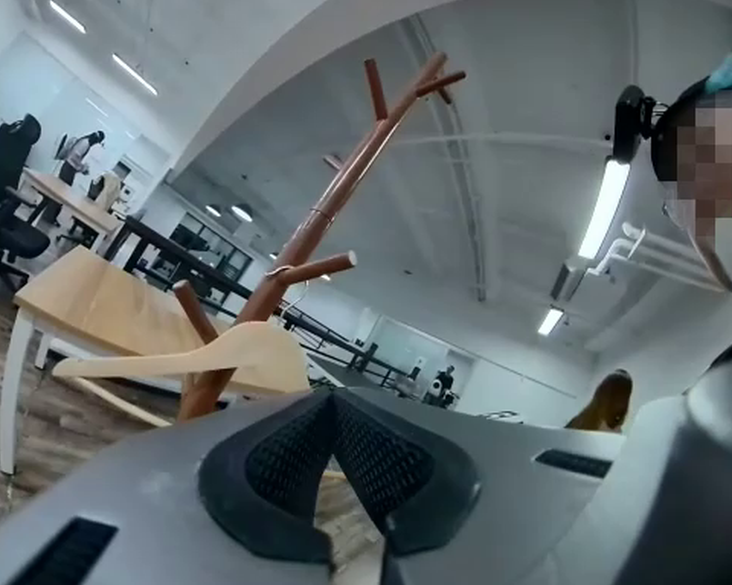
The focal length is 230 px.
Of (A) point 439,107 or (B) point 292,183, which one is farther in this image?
(B) point 292,183

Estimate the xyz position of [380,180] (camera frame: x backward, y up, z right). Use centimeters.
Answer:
(-325.9, 168.2, 25.4)

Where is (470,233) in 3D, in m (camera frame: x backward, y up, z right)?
(-3.363, 0.866, 1.603)

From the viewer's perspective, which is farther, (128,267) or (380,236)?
(380,236)

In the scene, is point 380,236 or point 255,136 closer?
point 255,136

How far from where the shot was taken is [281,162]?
140.47 inches

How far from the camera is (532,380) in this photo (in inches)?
164.86

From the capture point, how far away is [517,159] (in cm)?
194.1

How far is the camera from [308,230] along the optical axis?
0.827ft

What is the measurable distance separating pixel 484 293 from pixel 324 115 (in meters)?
4.496

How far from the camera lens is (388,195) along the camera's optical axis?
3.501 meters

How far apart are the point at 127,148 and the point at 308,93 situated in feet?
13.735

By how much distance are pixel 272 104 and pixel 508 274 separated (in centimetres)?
460.5

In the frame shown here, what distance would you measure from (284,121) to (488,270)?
13.717ft

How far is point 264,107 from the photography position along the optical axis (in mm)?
2498

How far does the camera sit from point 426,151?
2423mm

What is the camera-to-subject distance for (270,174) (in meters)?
3.988

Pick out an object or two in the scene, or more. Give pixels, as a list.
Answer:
- hanger (199, 352)
